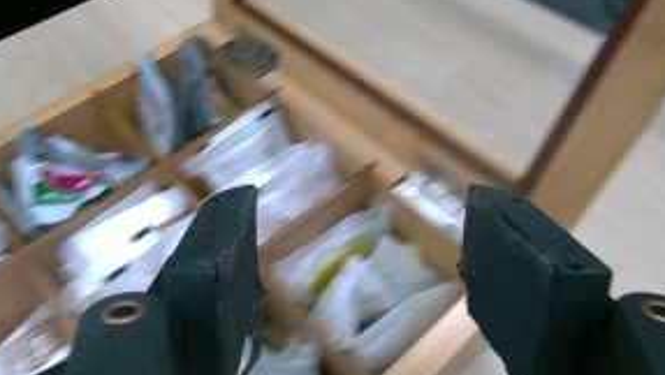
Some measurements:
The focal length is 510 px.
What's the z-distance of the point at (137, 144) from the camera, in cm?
24
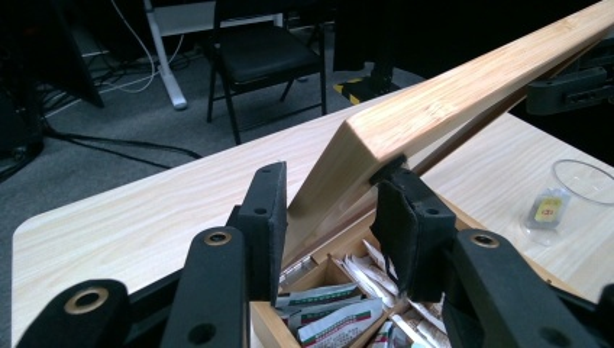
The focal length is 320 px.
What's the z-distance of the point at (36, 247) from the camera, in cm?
36
